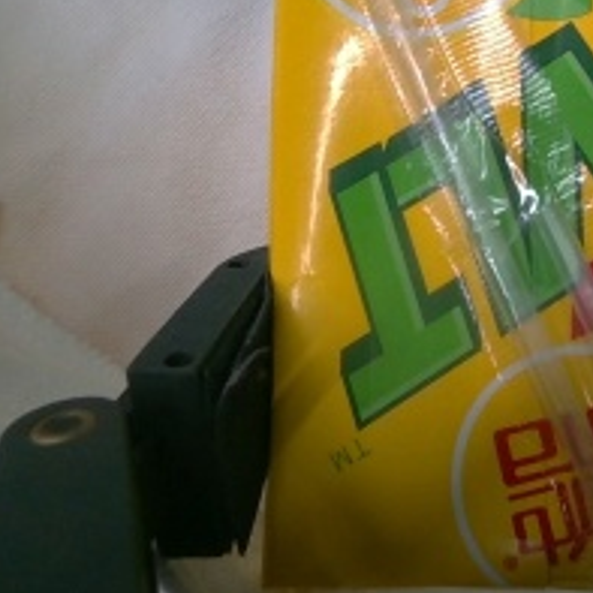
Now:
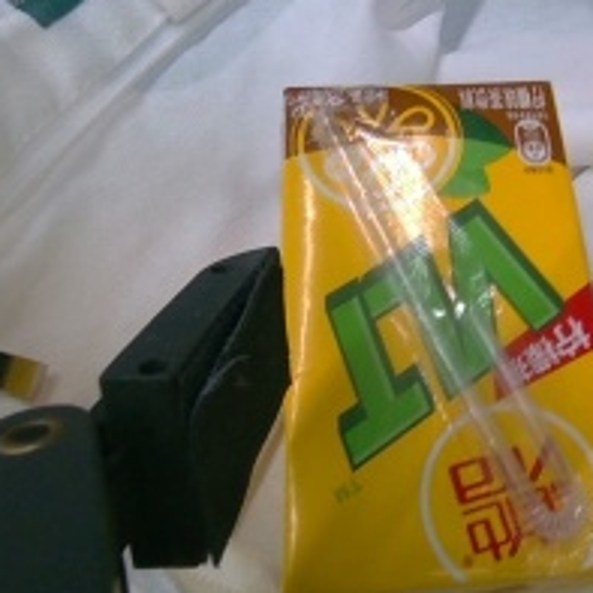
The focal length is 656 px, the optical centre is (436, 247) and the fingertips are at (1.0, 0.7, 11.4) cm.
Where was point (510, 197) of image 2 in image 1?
out of view
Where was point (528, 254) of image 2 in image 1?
out of view
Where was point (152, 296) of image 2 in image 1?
[128, 118]
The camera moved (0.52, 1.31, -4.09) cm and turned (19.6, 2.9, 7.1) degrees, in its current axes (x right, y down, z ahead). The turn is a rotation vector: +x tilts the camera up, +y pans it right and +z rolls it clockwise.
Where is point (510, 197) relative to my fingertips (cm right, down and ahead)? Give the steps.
Match in image 1: out of view, so can't triangulate
Depth by eye ≈ 14.3 cm
Right of the camera = (x - centre x) × depth / focal length = (510 - 436) × 14.3 / 656 = 1.6 cm
Down from the camera = (y - centre y) × depth / focal length = (197 - 247) × 14.3 / 656 = -1.1 cm
From the fingertips = (right, down, depth) - fingertips = (1.6, -1.1, 14.3) - (1.0, 0.7, 11.4) = (0.6, -1.8, 2.9) cm
Between the fingers? no
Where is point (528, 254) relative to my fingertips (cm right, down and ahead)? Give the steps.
Match in image 1: out of view, so can't triangulate
Depth by eye ≈ 13.8 cm
Right of the camera = (x - centre x) × depth / focal length = (528 - 436) × 13.8 / 656 = 1.9 cm
Down from the camera = (y - centre y) × depth / focal length = (254 - 247) × 13.8 / 656 = 0.1 cm
From the fingertips = (right, down, depth) - fingertips = (1.9, 0.1, 13.8) - (1.0, 0.7, 11.4) = (0.9, -0.6, 2.4) cm
Between the fingers? no
